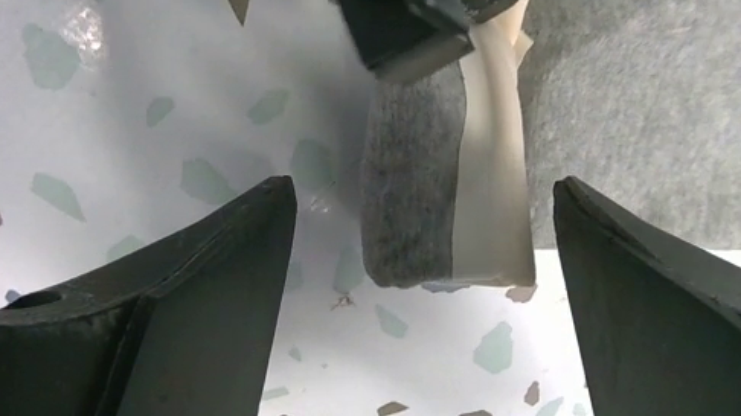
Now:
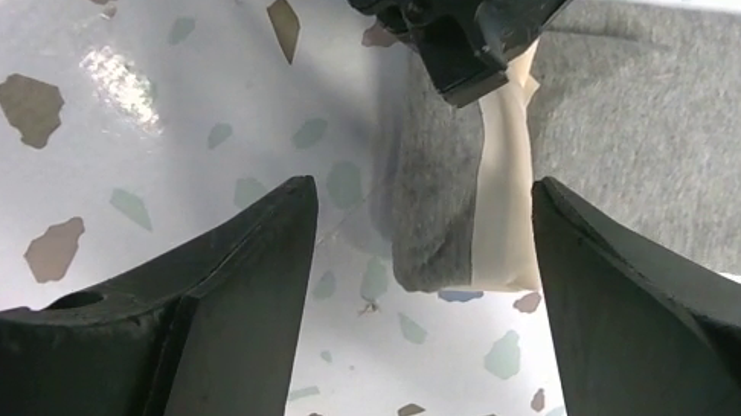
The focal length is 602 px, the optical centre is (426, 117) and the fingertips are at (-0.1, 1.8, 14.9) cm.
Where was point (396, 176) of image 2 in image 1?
[364, 154]
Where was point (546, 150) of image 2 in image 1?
[541, 118]
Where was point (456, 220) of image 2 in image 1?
[434, 205]
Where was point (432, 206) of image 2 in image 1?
[405, 189]
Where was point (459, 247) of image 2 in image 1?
[438, 236]
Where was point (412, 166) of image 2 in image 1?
[381, 143]
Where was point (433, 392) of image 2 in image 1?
[417, 389]
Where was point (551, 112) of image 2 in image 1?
[546, 73]
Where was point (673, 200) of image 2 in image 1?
[685, 171]
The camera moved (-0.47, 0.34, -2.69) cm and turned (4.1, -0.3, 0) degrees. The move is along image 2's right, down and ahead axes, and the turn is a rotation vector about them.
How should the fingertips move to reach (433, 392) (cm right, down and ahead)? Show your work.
Same point in image 1: (417, 389)
Lens distortion: small
Corrected for the turn = (417, 389) rotated by (-4.1, 0.3, 0) degrees = (420, 443)
Parallax in y = 443 - 392 = 51 px
Pixels from centre = 443 - 117 = 326 px
Depth = (focal length * move down - pixels from centre * move ahead) / parallax = (602 * 0.34 - 326 * (-2.69)) / 51 = (204.68 - (-876.94)) / 51 = 1081.62 / 51 = 21.2 cm
Right of the camera = (x - centre x) * depth / focal length = (433 - 426) * 21.2 / 602 = 0.2 cm
Down from the camera = (y - centre y) * depth / focal length = (392 - 117) * 21.2 / 602 = 9.7 cm
Offset = (right, down, depth) - fingertips = (0.2, 9.7, 21.2) - (-0.1, 1.8, 14.9) = (0.3, 7.9, 6.3) cm
Would closing now pinch that exact spot? no
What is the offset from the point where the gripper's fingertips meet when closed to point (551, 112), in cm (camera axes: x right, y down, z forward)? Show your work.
Same point in image 1: (546, 73)
Lens distortion: small
Corrected for the turn = (546, 73) rotated by (-4.1, 0.3, 0) degrees = (549, 116)
Parallax in y = 116 - 112 = 4 px, too small to triangulate
Depth ≈ 19.5 cm
Right of the camera = (x - centre x) * depth / focal length = (551 - 426) * 19.5 / 602 = 4.0 cm
Down from the camera = (y - centre y) * depth / focal length = (112 - 117) * 19.5 / 602 = -0.2 cm
Offset = (right, down, depth) - fingertips = (4.0, -0.2, 19.5) - (-0.1, 1.8, 14.9) = (4.1, -2.0, 4.6) cm
Would closing now pinch that exact spot? no
